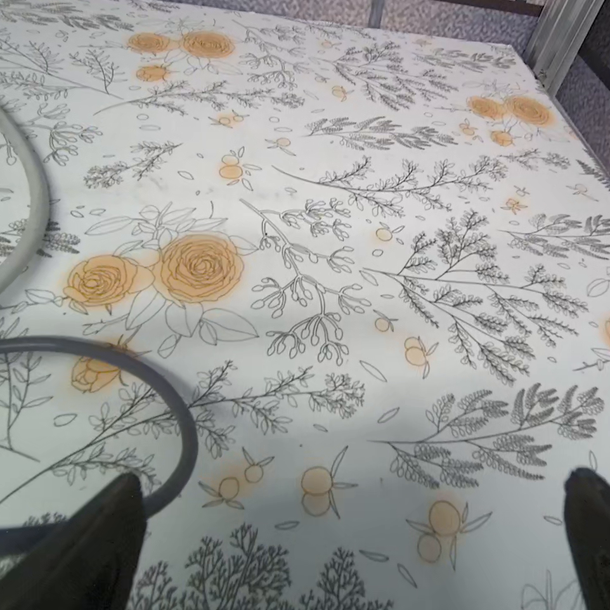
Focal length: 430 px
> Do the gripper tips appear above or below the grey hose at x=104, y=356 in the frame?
below
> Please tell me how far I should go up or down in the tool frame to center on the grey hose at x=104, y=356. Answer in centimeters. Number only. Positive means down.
2.1
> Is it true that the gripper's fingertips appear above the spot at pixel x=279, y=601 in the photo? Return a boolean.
true
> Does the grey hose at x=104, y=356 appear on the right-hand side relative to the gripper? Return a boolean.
false
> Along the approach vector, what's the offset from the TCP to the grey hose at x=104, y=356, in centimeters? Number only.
6.9
